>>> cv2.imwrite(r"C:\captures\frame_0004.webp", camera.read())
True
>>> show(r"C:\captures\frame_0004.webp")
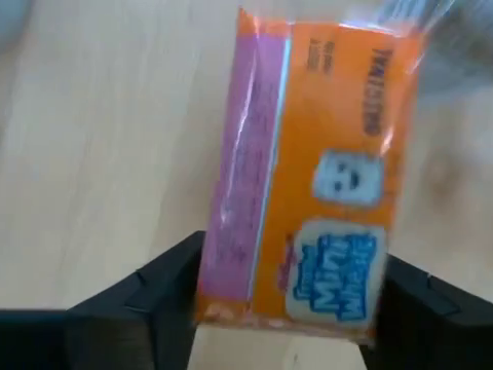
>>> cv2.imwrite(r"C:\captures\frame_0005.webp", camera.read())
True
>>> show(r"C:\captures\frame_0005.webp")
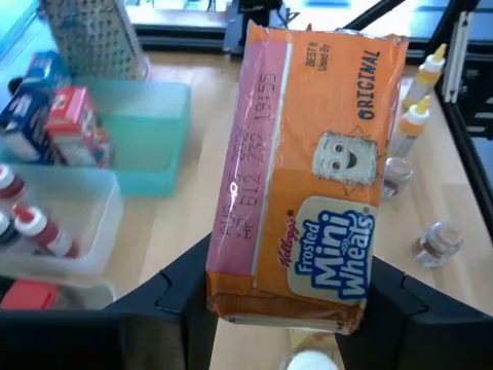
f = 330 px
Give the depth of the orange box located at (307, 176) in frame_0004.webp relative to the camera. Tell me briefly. Approximately 2.6 inches.
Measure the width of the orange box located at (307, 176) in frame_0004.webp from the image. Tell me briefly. About 1.5 inches, judging by the image.
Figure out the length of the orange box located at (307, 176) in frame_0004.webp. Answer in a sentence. That's around 2.5 inches.
